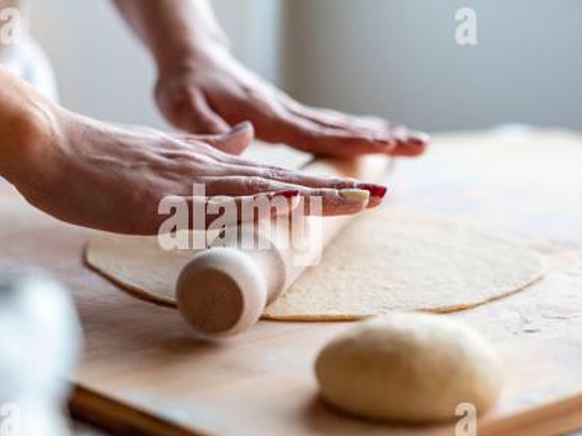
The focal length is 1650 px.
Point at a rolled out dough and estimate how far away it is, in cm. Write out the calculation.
Position in the image: (356, 268)
Edges: (96, 268), (543, 268)
Apparent size = 543 - 96 = 447 px
True size ≈ 27.9 cm
Distance from the camera = focal length · true size / apparent size = 1650 · 27.9 / 447 = 103.0 cm
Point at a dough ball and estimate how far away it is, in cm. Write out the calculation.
Position in the image: (409, 369)
Edges: (316, 369), (500, 368)
Apparent size = √((500 - 316)² + (369 - 368)²) = 184 px
True size ≈ 8.7 cm
Distance from the camera = focal length · true size / apparent size = 1650 · 8.7 / 184 = 78.0 cm
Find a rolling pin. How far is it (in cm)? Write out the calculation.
Position in the image: (262, 266)
Edges: (187, 322), (385, 161)
Apparent size = √((385 - 187)² + (322 - 161)²) = 255 px
True size ≈ 13.4 cm
Distance from the camera = focal length · true size / apparent size = 1650 · 13.4 / 255 = 86.7 cm
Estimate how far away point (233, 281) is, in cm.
85.6
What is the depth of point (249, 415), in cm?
79.1
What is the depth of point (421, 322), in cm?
79.5
